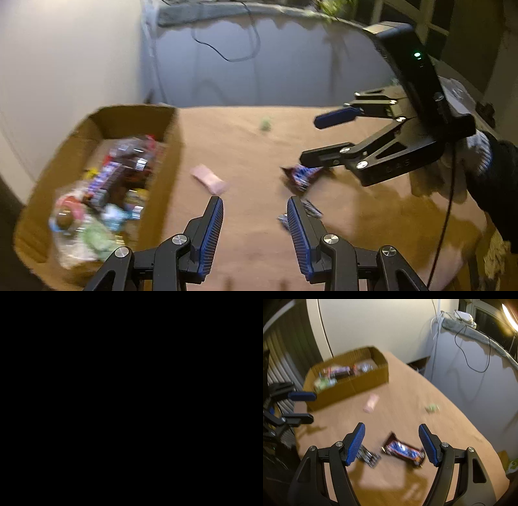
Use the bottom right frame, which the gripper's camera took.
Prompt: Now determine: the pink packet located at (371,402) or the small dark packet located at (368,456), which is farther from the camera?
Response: pink packet

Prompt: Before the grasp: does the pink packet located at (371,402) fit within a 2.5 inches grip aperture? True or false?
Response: true

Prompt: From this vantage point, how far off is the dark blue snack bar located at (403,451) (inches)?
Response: 6.1

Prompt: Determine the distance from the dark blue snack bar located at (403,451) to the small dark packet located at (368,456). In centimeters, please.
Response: 6.6

